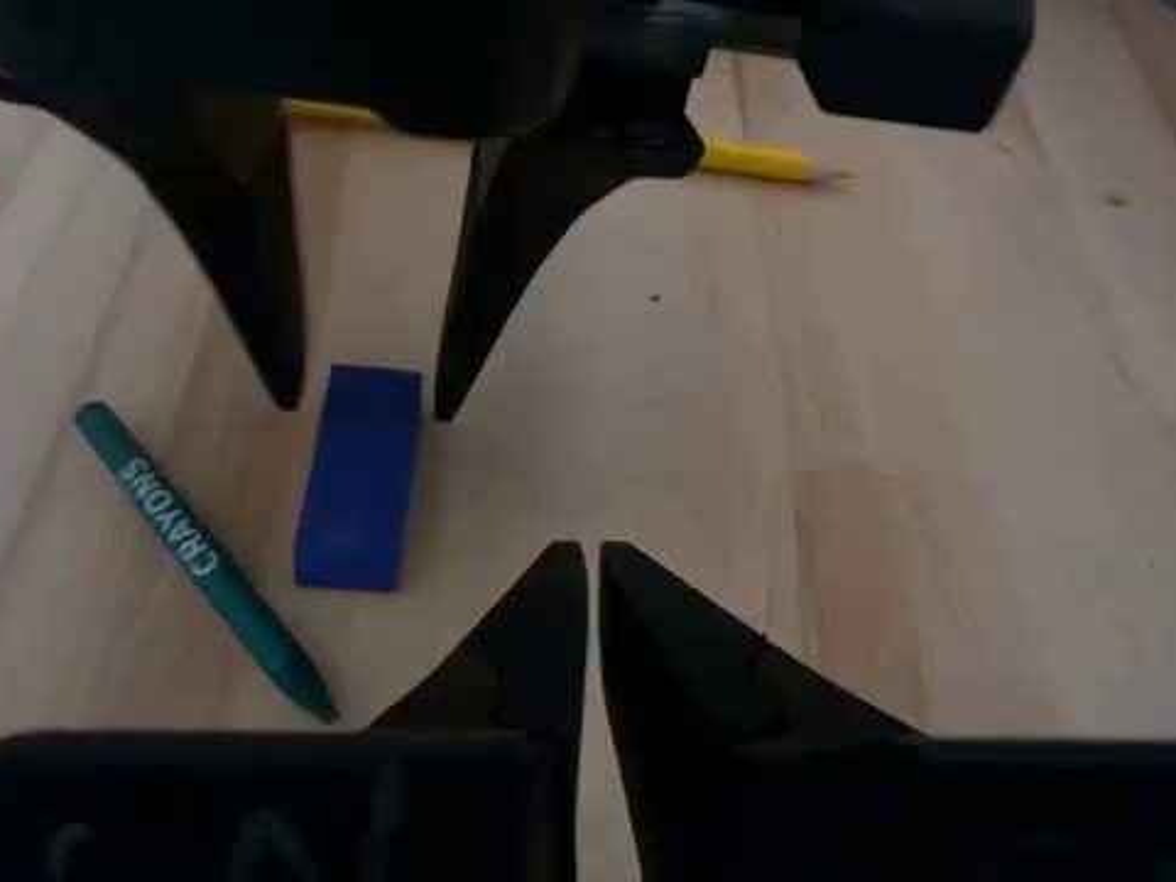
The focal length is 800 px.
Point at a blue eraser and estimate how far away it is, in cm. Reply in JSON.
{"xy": [349, 542], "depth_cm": 15.6}
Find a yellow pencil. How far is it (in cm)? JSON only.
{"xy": [748, 160], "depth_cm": 22.1}
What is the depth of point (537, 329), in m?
0.194
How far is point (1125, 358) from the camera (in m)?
0.199
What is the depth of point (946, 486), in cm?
17.8
